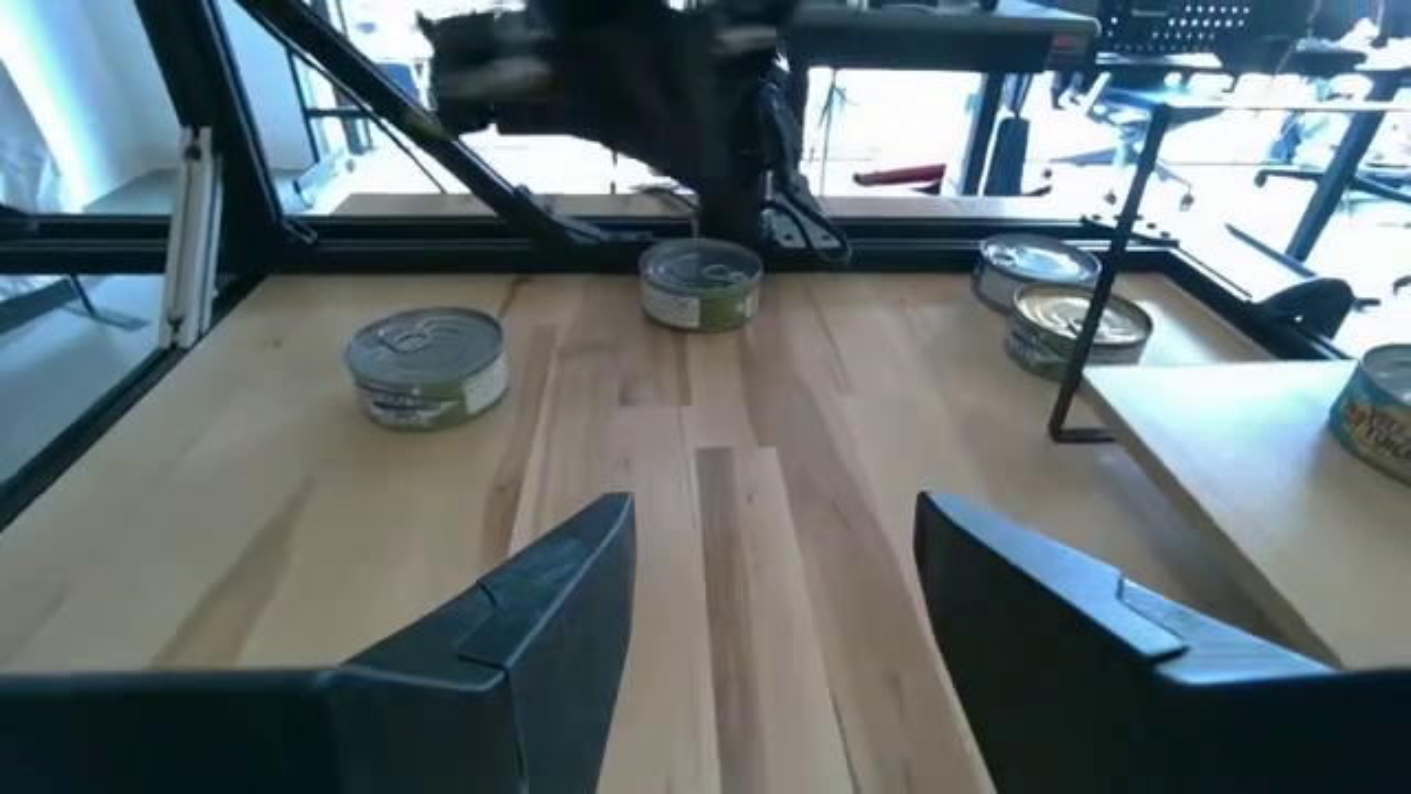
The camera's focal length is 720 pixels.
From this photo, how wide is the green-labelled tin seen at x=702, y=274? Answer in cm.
7.9
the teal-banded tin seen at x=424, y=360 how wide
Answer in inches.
3.2
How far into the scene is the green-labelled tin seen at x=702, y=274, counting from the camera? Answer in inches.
19.4
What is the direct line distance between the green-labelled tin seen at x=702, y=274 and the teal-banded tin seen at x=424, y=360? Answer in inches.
7.6
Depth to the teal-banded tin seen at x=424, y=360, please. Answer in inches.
15.4
